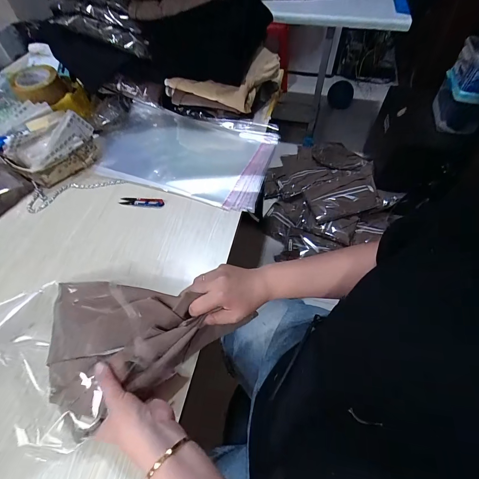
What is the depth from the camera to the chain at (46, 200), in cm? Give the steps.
Opposite edges: (27, 211), (121, 179)
Actual span parallel to the image plane ≈ 23.7 cm
Apparent span = √((121 - 27)² + (211 - 179)²) = 99 px
Focal length ≈ 280 px
Depth = focal length · actual span / apparent span = 280 · 23.7 / 99 = 67.0 cm
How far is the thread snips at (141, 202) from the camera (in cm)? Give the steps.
Opposite edges: (119, 201), (164, 203)
Actual span parallel to the image plane ≈ 10.5 cm
Apparent span = √((164 - 119)² + (203 - 201)²) = 45 px
Depth = focal length · actual span / apparent span = 280 · 10.5 / 45 = 65.3 cm
